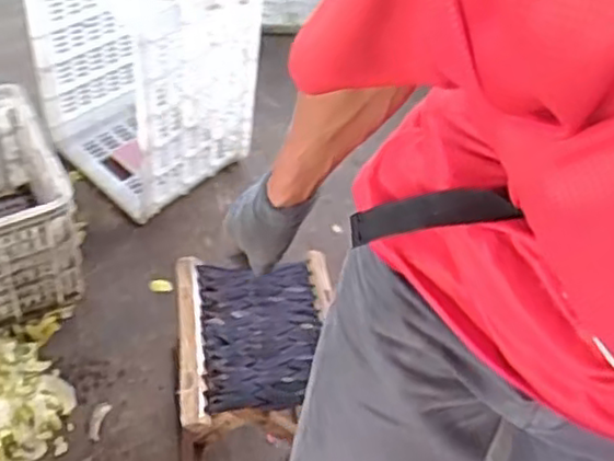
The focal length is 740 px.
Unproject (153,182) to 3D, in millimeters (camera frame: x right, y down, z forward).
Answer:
(-305, -95, 1448)

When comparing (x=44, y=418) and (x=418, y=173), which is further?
(x=44, y=418)

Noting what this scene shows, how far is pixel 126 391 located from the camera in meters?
1.266

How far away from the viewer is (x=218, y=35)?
4.330ft

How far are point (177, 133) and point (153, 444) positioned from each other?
0.572 m

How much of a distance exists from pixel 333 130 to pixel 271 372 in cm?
59.6

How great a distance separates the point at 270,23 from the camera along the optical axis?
1933 mm

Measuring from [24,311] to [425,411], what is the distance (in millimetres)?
929

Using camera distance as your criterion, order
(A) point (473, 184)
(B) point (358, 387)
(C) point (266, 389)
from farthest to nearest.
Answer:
(C) point (266, 389) → (B) point (358, 387) → (A) point (473, 184)

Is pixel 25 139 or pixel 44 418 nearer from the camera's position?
pixel 44 418

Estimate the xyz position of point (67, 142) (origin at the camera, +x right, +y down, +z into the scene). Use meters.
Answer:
(-0.538, -0.196, 1.610)

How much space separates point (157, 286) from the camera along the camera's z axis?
140.9cm

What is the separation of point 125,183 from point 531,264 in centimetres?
121.1

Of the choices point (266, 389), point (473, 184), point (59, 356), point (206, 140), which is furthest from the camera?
point (206, 140)

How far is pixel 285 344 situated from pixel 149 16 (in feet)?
1.962

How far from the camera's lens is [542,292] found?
1.654ft

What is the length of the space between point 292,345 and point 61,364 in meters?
0.451

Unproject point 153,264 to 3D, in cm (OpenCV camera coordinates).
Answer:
(-30.2, 6.7, 144.1)

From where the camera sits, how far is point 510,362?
0.558 metres

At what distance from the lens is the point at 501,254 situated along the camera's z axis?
50.7 centimetres

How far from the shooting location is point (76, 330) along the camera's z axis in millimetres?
1329

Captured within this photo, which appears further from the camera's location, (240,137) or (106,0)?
(240,137)

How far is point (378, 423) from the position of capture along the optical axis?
0.661 meters
